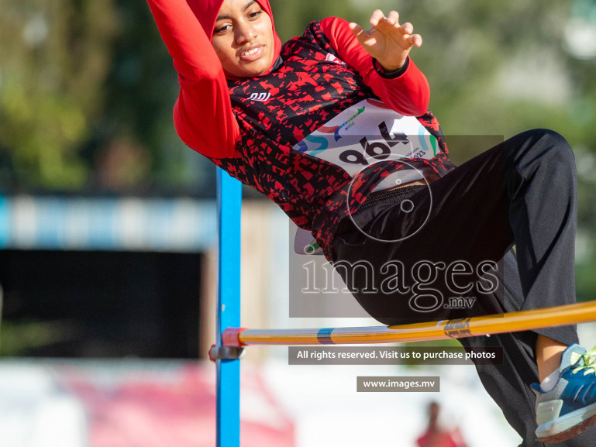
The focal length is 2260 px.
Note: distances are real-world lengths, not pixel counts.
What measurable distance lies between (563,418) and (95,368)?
13.2 metres

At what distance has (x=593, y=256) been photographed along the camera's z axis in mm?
34830

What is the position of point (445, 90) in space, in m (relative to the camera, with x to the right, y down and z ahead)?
(2.06, -1.87, 31.54)

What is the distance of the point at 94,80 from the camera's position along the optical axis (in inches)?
1292

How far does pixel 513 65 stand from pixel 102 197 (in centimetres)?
1033

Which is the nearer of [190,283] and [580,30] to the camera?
[190,283]

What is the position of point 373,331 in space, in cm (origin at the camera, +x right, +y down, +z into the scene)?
(15, 22, 460)

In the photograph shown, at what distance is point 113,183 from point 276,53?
28.0 m

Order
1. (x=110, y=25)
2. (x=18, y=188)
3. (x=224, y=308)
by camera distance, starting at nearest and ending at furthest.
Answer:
(x=224, y=308) < (x=18, y=188) < (x=110, y=25)

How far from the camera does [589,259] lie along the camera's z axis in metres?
35.0

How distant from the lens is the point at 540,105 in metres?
33.0

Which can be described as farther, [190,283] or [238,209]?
[190,283]

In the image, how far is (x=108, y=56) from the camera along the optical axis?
33.1 m

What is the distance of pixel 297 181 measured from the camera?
491cm

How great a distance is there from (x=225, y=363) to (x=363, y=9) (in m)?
26.0

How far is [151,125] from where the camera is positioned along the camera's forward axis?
1325 inches

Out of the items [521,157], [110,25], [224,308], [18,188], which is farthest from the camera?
[110,25]

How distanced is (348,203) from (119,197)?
2019 centimetres

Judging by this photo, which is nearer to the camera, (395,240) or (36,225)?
(395,240)

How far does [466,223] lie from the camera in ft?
14.4

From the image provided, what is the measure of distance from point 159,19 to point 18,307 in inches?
939

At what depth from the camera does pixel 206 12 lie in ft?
16.3

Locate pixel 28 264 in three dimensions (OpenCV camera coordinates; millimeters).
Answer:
(-3280, 501, 27633)
